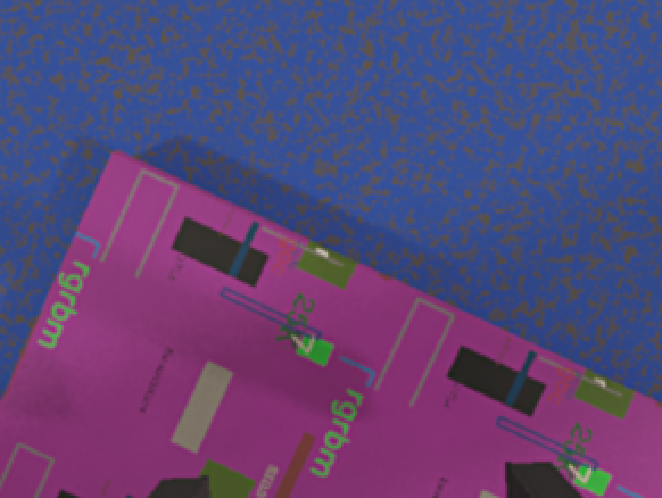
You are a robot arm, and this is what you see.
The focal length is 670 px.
What distance separates the spot at (467, 321) from the camera in centimeters?
About 16.3 centimetres.

What distance separates the spot at (185, 296) from the camera in centimeters?
About 17.0 centimetres.

What distance separates the book at (333, 490) from the camera in centimeters?
About 16.4 centimetres.

